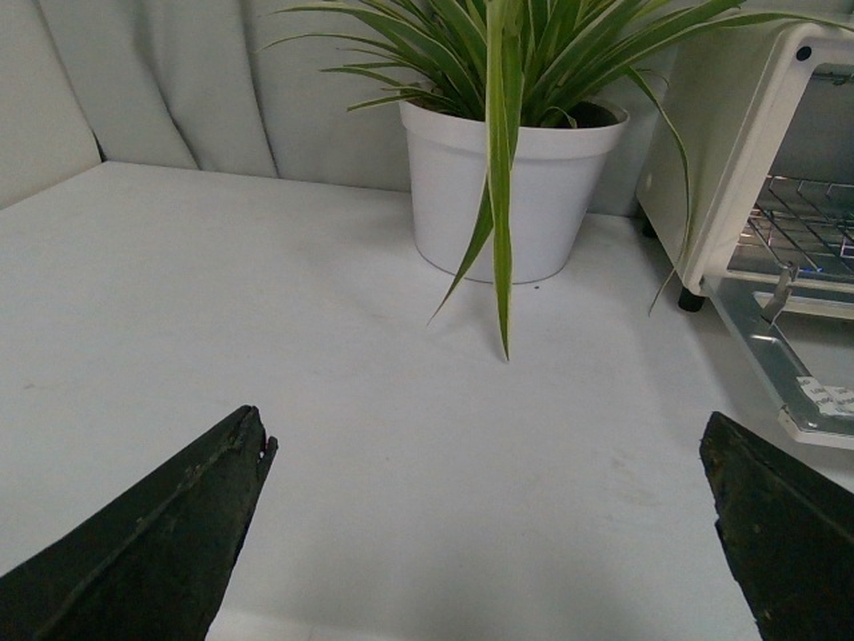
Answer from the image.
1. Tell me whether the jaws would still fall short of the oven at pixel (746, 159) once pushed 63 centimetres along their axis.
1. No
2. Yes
1
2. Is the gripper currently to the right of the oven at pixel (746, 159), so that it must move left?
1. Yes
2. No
2
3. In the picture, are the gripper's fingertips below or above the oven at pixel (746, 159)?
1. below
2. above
1
